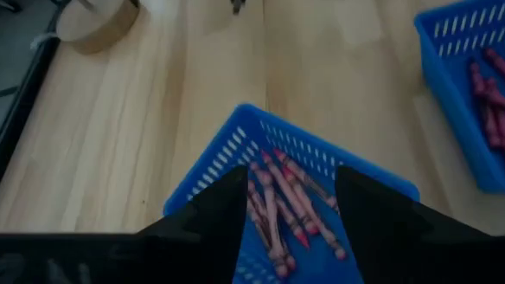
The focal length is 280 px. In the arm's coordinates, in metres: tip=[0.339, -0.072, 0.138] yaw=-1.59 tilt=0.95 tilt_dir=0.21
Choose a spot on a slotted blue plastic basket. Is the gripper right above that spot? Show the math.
Slotted blue plastic basket: pixel (254, 131)
Going straight down, the gripper lands at: (333, 242)
Gap right in the picture ≈ -0.058 m
Gap up in the picture ≈ 0.093 m
Picture right, in the arm's axes = (cos(yaw), sin(yaw)) = (cos(-1.59), sin(-1.59)) = (-0.019, -1.000)
Picture up, in the arm's axes = (-sin(yaw), cos(yaw)) = (1.000, -0.019)
Move = gap right · picture right + gap up · picture up = -0.058 · (-0.019, -1.000) + 0.093 · (1.000, -0.019) = (0.094, 0.056) m
Target = tip + move = (0.339, -0.072) + (0.094, 0.056) = (0.433, -0.016) m
Length of the move = √(0.094² + 0.056²) = 0.109 m
Lined up (within 0.02 m)? 0.109 ≥ 0.02, so no
